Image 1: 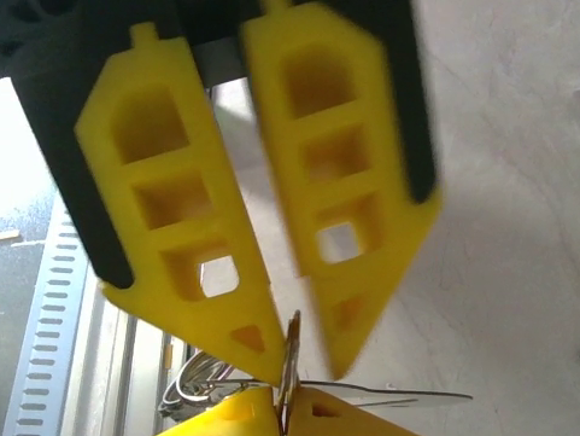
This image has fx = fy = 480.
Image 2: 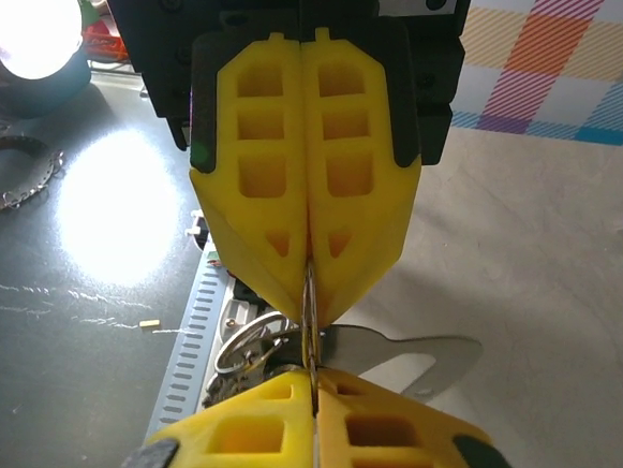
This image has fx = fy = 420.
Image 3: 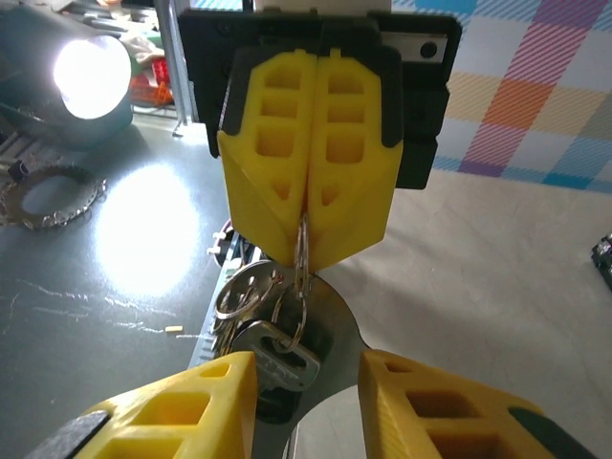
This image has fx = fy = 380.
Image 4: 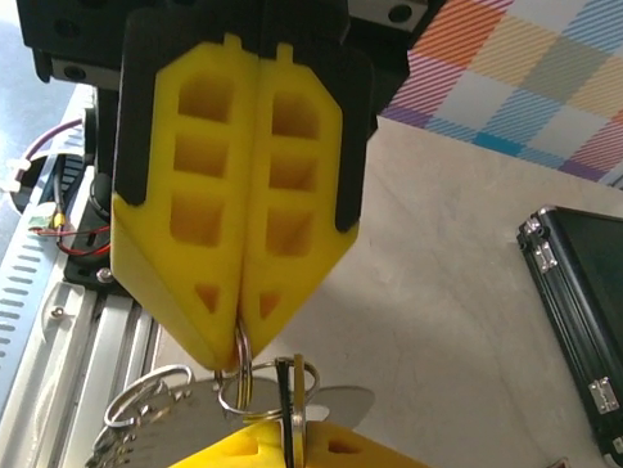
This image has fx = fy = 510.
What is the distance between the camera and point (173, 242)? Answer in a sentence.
Point (173, 242) sits about 9.5 cm away.
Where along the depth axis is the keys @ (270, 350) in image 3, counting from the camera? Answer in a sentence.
It's 10.6 cm away.
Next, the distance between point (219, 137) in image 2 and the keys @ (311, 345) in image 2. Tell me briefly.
5.0 cm or so.
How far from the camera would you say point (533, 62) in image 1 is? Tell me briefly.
57.5 cm or so.
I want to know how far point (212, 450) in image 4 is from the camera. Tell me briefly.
7.8 cm from the camera.
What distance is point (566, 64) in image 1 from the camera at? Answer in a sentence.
Its depth is about 58.2 cm.
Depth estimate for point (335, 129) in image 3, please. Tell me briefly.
Looks like 10.1 cm.
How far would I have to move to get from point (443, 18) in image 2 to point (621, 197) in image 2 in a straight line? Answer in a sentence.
I get 64.4 cm.
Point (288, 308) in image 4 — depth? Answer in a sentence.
I'd say 10.5 cm.
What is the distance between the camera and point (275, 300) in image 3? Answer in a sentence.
It's roughly 10.5 cm from the lens.
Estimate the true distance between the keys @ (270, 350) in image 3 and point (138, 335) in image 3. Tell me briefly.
Estimated: 41.5 cm.
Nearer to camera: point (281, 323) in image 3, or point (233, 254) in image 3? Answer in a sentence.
Point (281, 323) in image 3 is closer to the camera.
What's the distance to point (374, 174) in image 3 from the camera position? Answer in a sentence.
That's 9.5 cm.
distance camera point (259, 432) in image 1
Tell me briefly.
Roughly 7.1 cm.
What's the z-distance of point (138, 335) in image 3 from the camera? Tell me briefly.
Looks like 46.1 cm.
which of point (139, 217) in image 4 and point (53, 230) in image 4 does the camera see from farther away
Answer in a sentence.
Point (53, 230) in image 4 is further away.
